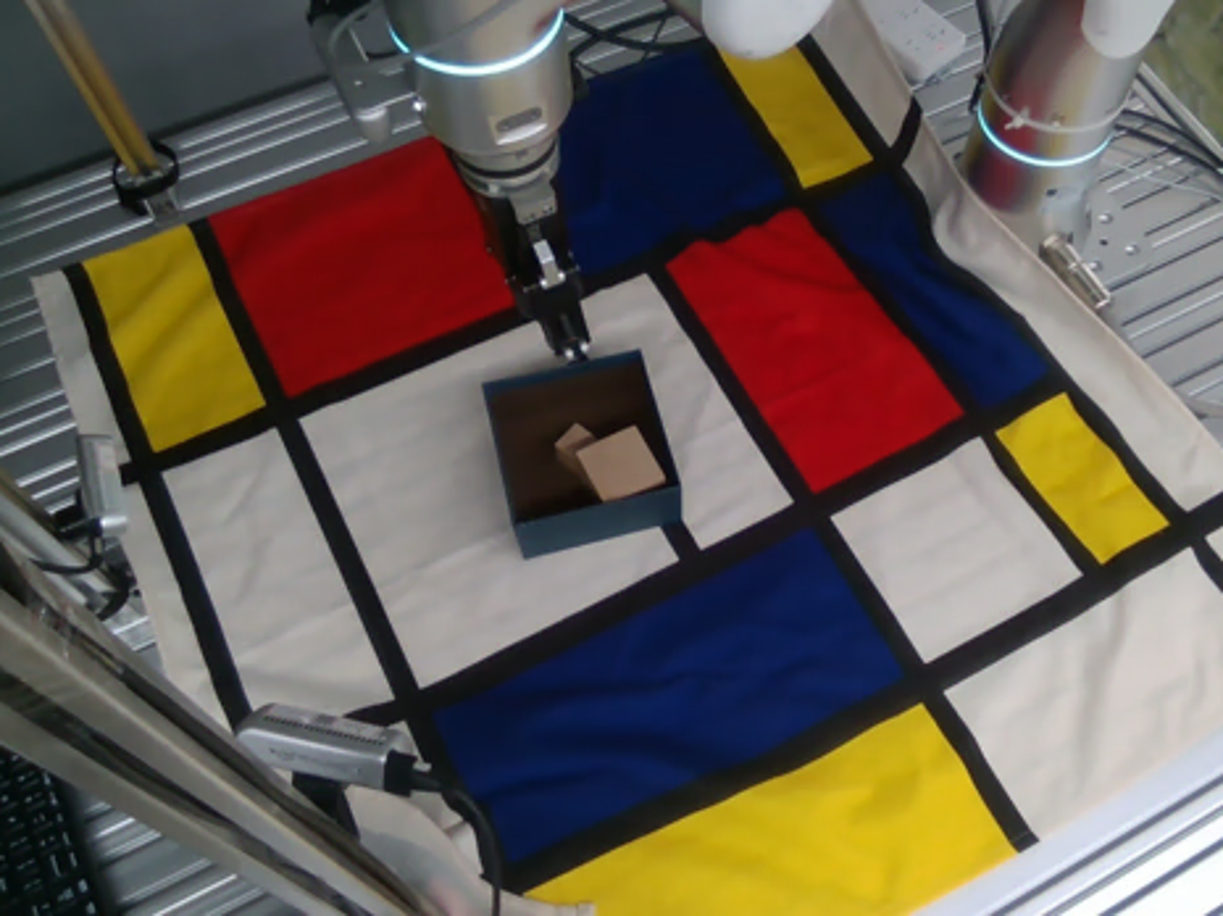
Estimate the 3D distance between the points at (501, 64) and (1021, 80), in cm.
50.9
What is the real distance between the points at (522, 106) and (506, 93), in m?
0.02
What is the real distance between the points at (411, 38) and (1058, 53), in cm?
54.4
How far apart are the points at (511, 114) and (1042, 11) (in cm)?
47.6
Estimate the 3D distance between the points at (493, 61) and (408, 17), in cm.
5.0
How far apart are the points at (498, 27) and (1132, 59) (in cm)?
56.5
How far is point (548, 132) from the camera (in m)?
0.75
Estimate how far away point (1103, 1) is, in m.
0.90
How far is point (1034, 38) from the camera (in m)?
0.99
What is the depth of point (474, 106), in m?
0.71
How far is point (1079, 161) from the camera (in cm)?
108.4
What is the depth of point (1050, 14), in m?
0.96
